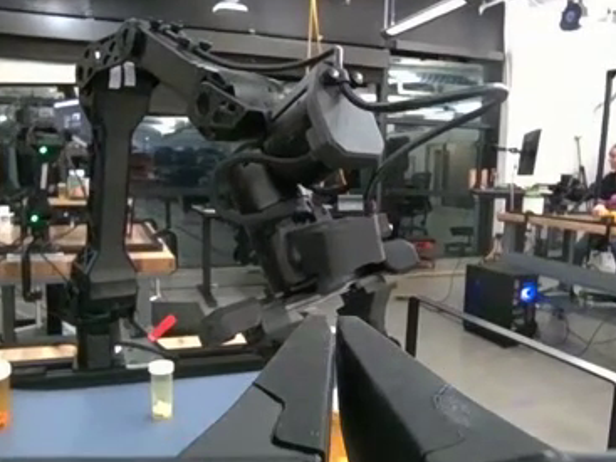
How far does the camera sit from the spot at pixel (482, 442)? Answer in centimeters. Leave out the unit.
6.0
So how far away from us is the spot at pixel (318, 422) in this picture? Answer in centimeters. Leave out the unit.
6.4
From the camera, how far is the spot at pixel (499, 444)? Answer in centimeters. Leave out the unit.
6.0
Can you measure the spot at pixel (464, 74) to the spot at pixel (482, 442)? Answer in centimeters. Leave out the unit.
412.9
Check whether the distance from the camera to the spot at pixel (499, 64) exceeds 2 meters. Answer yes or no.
Yes
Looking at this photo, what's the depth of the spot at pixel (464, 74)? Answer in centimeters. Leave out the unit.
388.6
